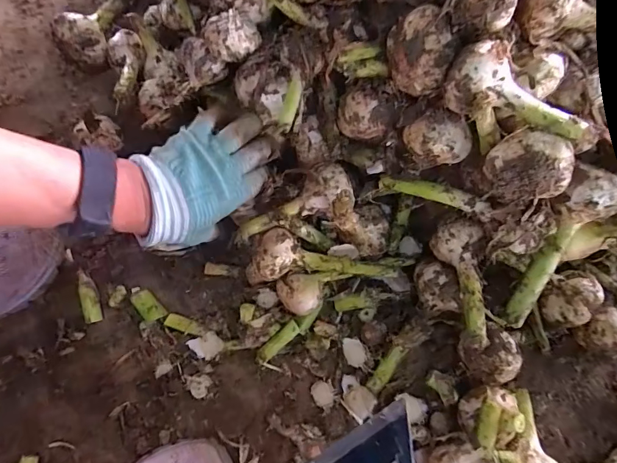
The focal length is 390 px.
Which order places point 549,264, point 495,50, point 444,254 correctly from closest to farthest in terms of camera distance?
point 495,50 < point 549,264 < point 444,254

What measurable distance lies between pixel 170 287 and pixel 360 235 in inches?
7.98

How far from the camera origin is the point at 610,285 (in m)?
0.36

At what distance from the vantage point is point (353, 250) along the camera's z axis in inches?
14.87

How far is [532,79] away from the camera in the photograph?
0.910 ft

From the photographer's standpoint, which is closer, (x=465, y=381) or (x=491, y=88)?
(x=491, y=88)

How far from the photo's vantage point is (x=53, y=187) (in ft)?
0.82

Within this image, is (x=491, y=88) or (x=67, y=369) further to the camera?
(x=67, y=369)

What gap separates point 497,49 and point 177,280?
1.138ft

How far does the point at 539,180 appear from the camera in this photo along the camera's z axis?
270 mm

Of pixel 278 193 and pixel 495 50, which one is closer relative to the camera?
pixel 495 50

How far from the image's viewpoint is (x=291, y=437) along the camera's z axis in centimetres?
36.9

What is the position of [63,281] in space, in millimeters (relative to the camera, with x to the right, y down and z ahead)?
(-254, 52, 405)

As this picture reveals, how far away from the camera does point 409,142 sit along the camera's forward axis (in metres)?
0.33

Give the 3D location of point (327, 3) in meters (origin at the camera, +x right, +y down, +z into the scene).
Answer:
(0.016, -0.192, 0.328)

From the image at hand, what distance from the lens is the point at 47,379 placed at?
0.39 meters

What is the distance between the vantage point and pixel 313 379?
0.38 m

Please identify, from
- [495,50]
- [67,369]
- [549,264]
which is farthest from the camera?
[67,369]

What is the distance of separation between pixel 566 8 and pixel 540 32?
0.02 metres

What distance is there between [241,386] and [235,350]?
0.04 meters

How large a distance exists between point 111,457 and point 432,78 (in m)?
0.44

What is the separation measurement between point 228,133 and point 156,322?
0.676 ft

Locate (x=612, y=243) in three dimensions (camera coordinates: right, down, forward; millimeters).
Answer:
(287, 12, 369)
